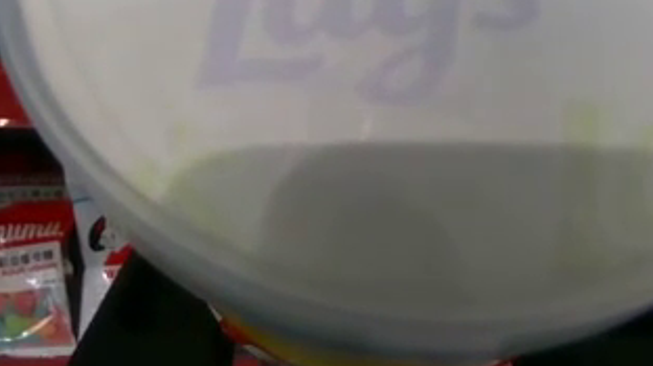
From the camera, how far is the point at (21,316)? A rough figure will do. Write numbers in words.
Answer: Seventy-two centimetres
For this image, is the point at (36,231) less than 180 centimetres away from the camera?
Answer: Yes
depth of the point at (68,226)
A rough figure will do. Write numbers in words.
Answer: Seventy-seven centimetres
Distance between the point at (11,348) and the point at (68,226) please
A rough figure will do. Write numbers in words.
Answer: Fourteen centimetres
